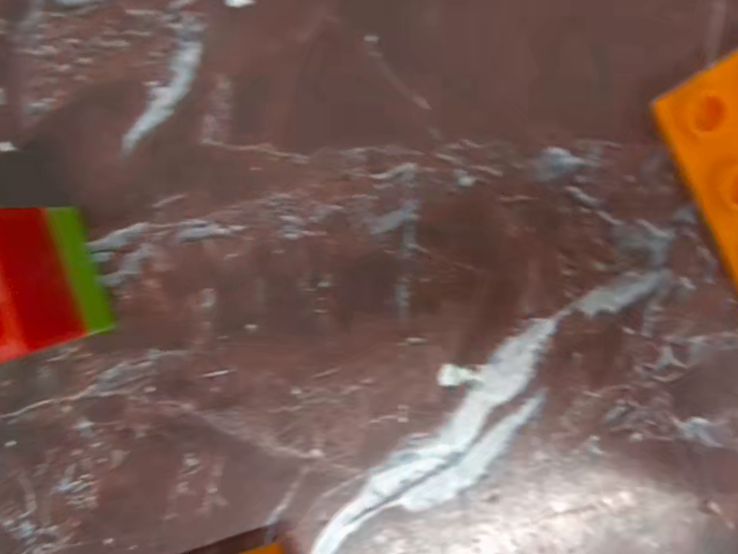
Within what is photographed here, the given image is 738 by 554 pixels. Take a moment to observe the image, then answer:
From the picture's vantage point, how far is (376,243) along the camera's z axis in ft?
0.51

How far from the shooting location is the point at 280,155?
0.528ft

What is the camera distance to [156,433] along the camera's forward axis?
0.595 ft

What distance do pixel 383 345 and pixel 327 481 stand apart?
0.126 feet

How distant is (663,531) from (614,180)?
0.269ft

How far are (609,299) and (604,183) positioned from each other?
0.03m

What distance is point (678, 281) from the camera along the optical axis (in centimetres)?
13.2

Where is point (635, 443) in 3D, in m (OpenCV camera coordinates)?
(0.066, 0.038, 0.140)

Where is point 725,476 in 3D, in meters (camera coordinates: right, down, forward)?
(0.086, 0.045, 0.133)

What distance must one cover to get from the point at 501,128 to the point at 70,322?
115mm

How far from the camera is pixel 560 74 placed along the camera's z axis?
137 millimetres

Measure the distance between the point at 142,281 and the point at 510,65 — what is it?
110mm

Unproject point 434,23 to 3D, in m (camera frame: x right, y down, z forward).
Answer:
(0.016, -0.056, 0.145)

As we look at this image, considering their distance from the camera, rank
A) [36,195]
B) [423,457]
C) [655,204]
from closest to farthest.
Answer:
[655,204], [423,457], [36,195]

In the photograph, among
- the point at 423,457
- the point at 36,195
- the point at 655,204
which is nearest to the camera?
the point at 655,204

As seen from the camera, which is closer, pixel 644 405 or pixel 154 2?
pixel 644 405

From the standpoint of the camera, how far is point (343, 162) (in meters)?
0.16

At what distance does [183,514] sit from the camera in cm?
18.2

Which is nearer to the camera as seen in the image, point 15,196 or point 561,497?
point 561,497

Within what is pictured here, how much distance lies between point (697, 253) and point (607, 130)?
3.4cm

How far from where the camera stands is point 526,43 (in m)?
0.14

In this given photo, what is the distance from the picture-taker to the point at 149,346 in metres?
0.18

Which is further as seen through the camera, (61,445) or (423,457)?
(61,445)
